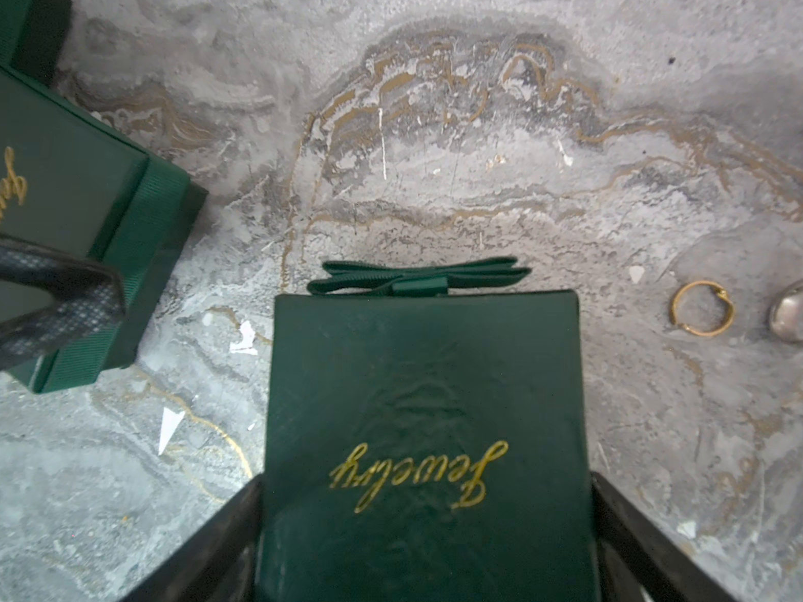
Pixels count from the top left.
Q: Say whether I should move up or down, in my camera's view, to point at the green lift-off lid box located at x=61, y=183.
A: up
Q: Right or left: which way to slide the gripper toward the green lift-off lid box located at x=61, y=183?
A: left
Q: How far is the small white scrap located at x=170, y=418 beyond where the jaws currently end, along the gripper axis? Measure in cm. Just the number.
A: 4.7
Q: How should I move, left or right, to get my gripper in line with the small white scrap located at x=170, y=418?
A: left
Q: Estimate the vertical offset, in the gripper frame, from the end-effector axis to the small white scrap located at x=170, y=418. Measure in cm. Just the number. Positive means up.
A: -2.2
